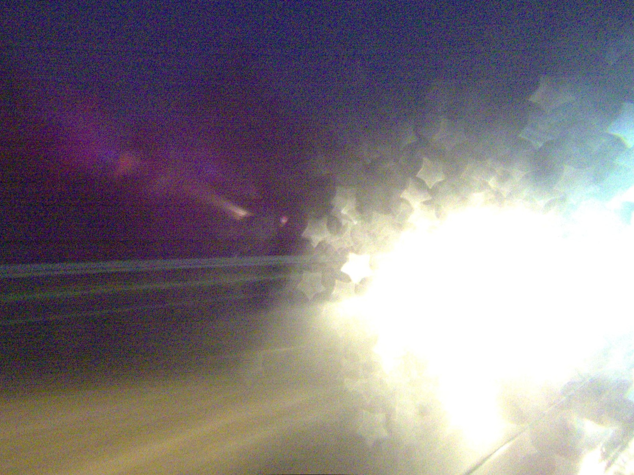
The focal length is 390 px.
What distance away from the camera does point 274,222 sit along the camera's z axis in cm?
2295

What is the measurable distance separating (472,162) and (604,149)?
113 ft

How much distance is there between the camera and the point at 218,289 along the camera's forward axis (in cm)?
1078

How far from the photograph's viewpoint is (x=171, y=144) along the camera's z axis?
19804 mm

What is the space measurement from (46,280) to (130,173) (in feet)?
29.4

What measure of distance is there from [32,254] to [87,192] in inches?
115

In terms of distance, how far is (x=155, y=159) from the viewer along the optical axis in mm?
18276

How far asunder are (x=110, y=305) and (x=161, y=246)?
8.38 metres

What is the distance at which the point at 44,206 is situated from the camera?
15.0 m

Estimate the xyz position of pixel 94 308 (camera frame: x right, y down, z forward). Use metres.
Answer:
(-4.46, 1.36, 7.84)

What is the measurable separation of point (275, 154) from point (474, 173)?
106ft

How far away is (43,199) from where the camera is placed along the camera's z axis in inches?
612

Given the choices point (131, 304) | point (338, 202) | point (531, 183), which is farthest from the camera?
point (531, 183)

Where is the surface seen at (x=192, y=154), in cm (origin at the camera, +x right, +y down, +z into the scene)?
(-703, -452, 2211)

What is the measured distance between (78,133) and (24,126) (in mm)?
1911

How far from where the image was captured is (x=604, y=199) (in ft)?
202

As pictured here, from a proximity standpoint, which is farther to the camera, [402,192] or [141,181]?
[402,192]

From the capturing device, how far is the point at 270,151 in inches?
742

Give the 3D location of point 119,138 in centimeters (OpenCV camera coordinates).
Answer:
(-871, -420, 1719)

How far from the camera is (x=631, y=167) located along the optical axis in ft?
197

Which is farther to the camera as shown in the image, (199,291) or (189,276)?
(189,276)

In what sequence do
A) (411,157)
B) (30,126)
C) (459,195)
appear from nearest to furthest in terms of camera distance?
(30,126)
(411,157)
(459,195)
